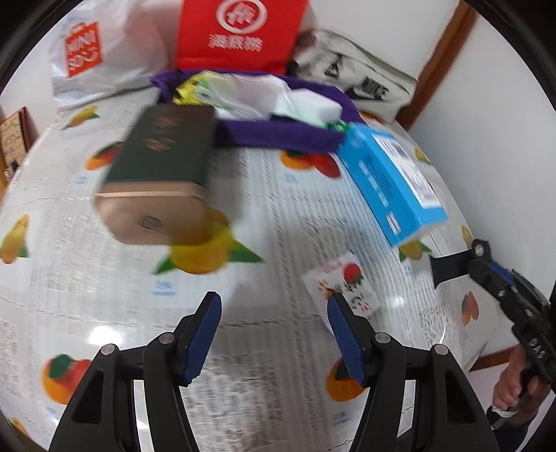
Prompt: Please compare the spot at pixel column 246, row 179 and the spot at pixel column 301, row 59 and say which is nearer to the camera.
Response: the spot at pixel column 246, row 179

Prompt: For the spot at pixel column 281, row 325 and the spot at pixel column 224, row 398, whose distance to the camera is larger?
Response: the spot at pixel column 281, row 325

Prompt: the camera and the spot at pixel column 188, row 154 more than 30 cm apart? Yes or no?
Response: no

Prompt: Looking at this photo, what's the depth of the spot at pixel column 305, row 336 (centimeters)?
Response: around 15.3 cm

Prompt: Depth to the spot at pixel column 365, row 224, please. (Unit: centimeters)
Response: around 22.9 cm

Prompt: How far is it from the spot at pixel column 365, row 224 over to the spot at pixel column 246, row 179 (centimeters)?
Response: around 14.1 cm

